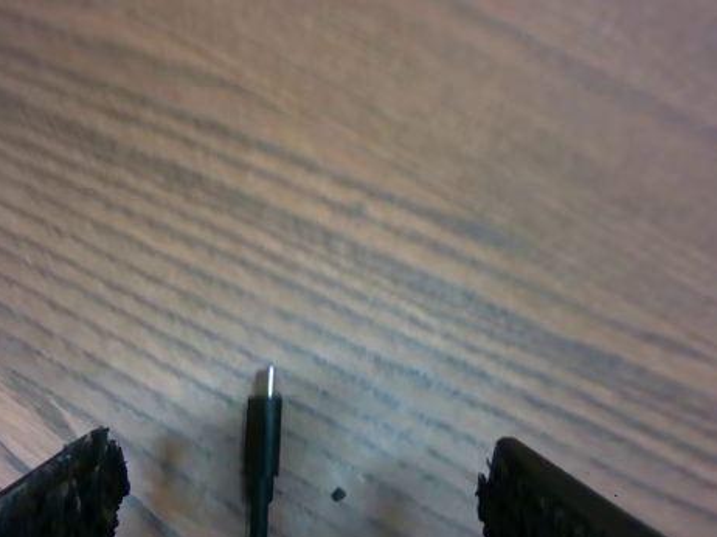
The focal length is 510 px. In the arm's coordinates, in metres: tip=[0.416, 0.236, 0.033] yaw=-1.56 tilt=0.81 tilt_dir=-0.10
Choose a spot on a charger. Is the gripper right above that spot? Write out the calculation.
Charger: at (266, 450)
Where the gripper would land: (292, 466)
Error right in the picture: about -0.007 m
Error up in the picture: about 0.004 m
Picture right, in the arm's axes = (cos(yaw), sin(yaw)) = (cos(-1.56), sin(-1.56)) = (0.011, -1.000)
Picture up, in the arm's axes = (-sin(yaw), cos(yaw)) = (1.000, 0.011)
Move = error right * picture right + error up * picture up = -0.007 * (0.011, -1.000) + 0.004 * (1.000, 0.011) = (0.004, 0.007) m
New position = tip + move = (0.416, 0.236) + (0.004, 0.007) = (0.420, 0.243) m
Distance to move = sqrt(0.004^2 + 0.007^2) = 0.008 m
Lined up (within 0.02 m)? 0.008 < 0.02, so yes
